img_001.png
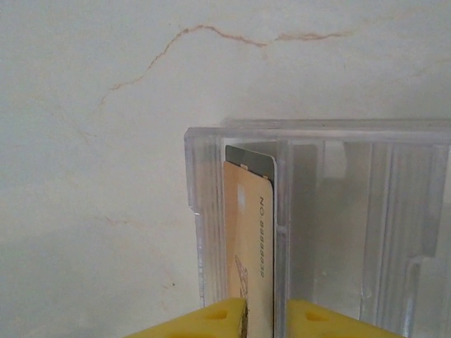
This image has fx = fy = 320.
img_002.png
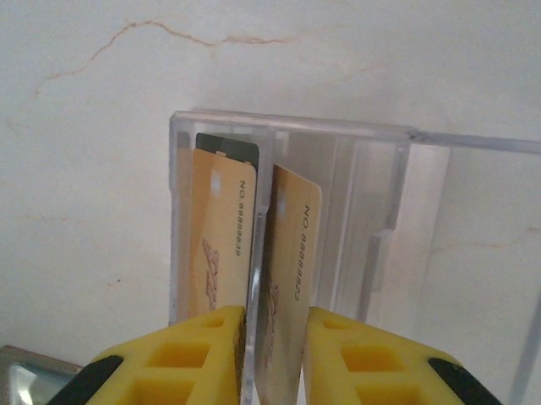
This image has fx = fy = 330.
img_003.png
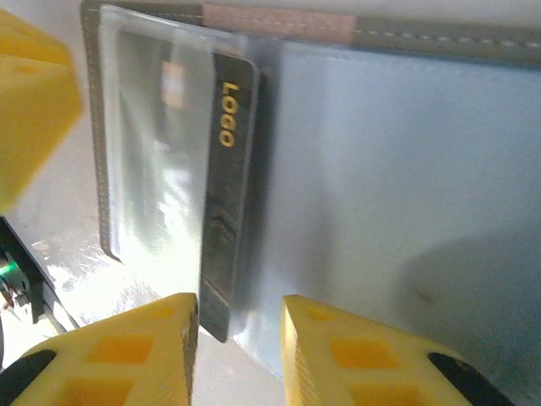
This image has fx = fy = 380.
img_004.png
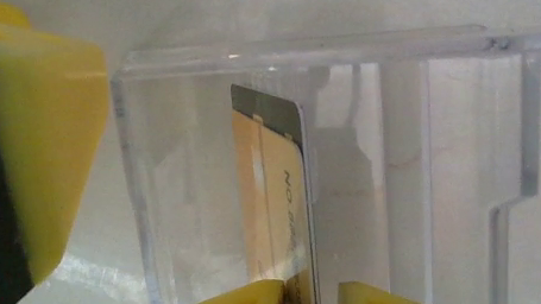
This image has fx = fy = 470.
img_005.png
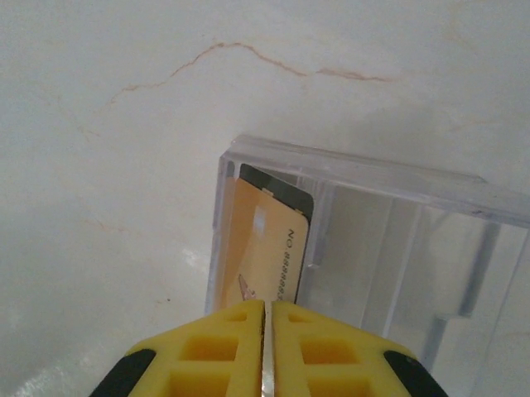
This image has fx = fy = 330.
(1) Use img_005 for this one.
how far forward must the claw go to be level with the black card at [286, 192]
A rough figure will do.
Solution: roughly 42 millimeters
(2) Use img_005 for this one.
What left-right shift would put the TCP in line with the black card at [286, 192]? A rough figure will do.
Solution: right 7 millimeters
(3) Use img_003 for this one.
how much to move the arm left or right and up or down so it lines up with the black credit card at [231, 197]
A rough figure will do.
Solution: left 2 millimeters and up 21 millimeters
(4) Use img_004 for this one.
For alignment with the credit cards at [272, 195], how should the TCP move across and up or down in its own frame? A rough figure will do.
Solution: left 8 millimeters and up 17 millimeters
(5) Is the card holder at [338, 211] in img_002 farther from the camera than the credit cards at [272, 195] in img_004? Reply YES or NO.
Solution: YES
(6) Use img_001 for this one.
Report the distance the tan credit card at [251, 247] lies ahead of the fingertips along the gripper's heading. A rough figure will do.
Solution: roughly 25 millimeters
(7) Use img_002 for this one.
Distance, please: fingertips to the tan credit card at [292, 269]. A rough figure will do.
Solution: roughly 19 millimeters
